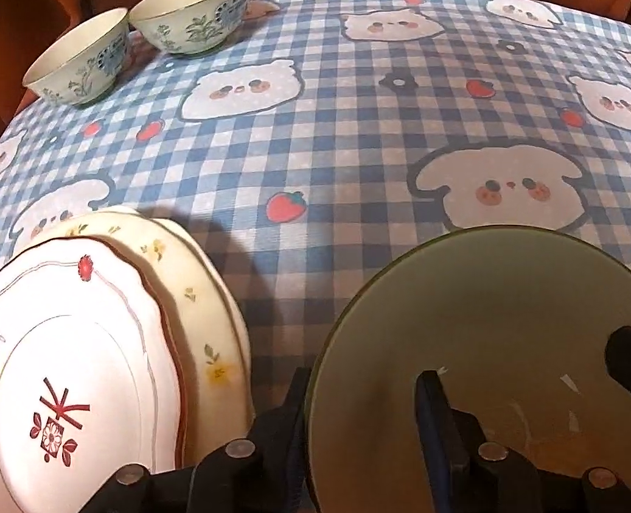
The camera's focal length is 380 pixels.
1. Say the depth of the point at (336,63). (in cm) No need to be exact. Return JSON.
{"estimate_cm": 28}
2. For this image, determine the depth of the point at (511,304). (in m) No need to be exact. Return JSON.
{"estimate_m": 0.11}
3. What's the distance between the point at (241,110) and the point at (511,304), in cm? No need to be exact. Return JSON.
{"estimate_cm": 23}
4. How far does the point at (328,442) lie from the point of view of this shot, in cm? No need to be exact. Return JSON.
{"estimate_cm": 9}
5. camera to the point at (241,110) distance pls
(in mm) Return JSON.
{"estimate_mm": 264}
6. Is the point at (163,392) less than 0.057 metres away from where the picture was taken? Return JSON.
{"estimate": false}
